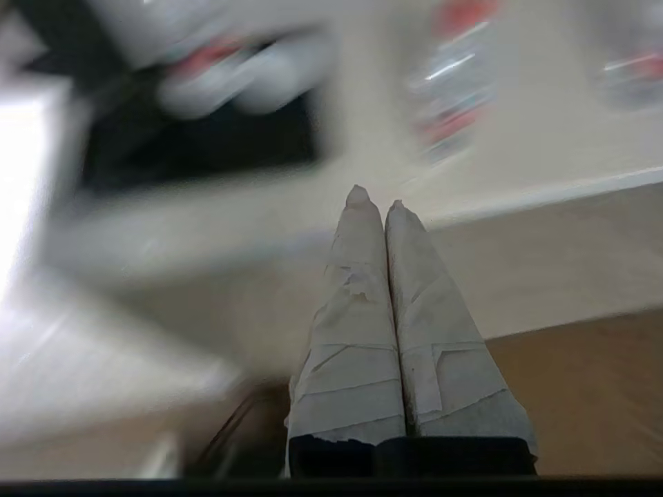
* **depth reading for point (x=560, y=435) (inches):** 45.7
* **3D distance between point (x=122, y=135) and point (x=555, y=66) (inches):** 23.0
* **depth of point (x=555, y=66) (inches):** 23.4
* **range point (x=536, y=156) to point (x=560, y=435) (inches):** 37.0
* **point (x=291, y=214) camera distance (inches):** 20.7
* **depth at point (x=536, y=156) (inches):** 21.5
* **estimated depth of point (x=122, y=135) (inches):** 22.9
